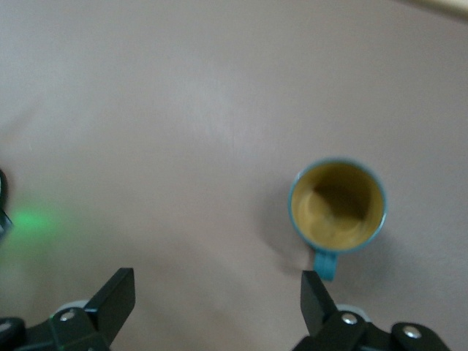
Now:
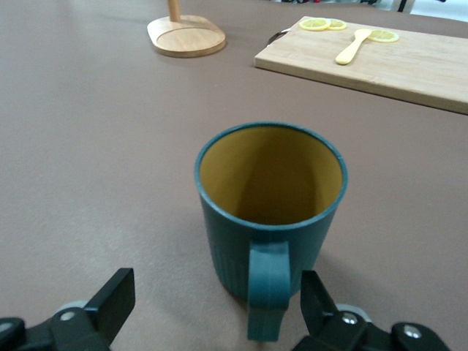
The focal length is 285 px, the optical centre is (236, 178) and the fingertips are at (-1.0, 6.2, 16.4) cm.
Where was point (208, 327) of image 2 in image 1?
[290, 255]
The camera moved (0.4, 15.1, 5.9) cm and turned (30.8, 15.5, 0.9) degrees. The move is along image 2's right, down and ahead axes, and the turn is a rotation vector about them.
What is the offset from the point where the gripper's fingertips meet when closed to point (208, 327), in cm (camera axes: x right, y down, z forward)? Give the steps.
Match in image 1: (290, 255)
Lens distortion: small
Corrected for the turn = (290, 255) rotated by (-30.8, -15.5, -0.9) degrees = (219, 468)
Shift in y = 468 - 327 = 141 px
Pixels from centre = 468 - 178 = 290 px
Depth = (focal length × move down - pixels from centre × move ahead) / shift = (285 × 15.1 - 290 × 5.9) / 141 = (4303.5 - 1711) / 141 = 2592.5 / 141 = 18.4 cm
Right of the camera = (x - centre x) × depth / focal length = (208 - 236) × 18.4 / 285 = -1.8 cm
Down from the camera = (y - centre y) × depth / focal length = (327 - 178) × 18.4 / 285 = 9.6 cm
From the fingertips = (right, down, depth) - fingertips = (-1.8, 9.6, 18.4) - (-1.0, 6.2, 16.4) = (-0.8, 3.4, 2.0) cm
Between the fingers? no
